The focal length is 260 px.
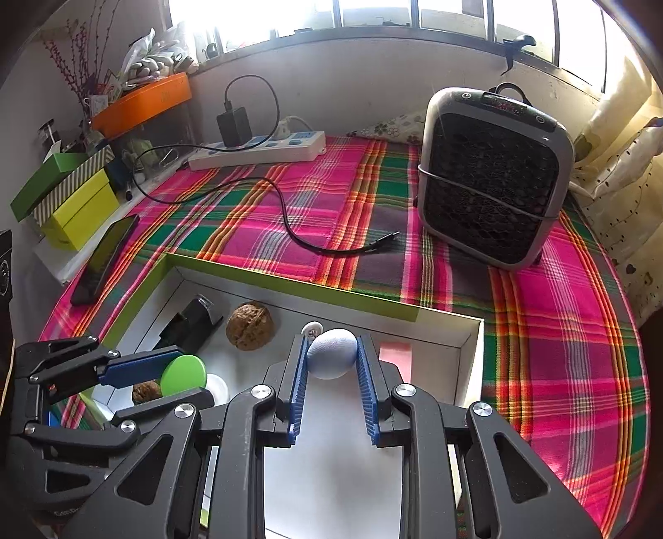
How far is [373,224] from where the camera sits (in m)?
0.234

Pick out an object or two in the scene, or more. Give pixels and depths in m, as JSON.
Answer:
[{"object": "pale grey egg-shaped ball", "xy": [332, 353], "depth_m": 0.105}]

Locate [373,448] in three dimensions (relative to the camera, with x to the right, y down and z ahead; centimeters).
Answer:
(2.4, 9.2, 11.4)

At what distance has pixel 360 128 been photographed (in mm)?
425

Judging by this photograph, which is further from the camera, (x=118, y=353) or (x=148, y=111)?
(x=148, y=111)

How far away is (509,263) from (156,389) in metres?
0.267

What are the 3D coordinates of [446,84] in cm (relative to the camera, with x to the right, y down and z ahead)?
(20.1, -33.4, 31.1)

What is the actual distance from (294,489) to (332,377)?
0.072m

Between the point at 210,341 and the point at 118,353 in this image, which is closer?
the point at 118,353

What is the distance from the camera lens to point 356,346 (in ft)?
0.363

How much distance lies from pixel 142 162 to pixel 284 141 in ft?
1.174

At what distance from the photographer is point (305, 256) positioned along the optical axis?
21.1 centimetres

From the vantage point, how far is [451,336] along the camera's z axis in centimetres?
13.6

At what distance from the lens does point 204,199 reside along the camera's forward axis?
313 millimetres

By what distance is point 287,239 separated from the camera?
22.9 cm

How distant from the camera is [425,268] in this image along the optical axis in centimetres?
19.1

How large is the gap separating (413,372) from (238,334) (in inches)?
4.23

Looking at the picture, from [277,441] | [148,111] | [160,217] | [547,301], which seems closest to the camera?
[277,441]
